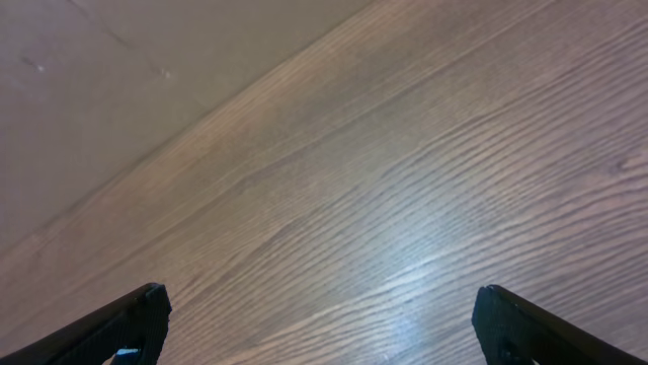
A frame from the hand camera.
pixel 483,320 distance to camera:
4 in
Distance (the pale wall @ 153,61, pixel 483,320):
20 in
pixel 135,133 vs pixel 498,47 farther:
pixel 135,133
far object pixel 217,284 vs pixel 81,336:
pixel 217,284
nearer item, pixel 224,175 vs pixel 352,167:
pixel 352,167
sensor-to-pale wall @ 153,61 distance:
18 in
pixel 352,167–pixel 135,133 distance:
15 in
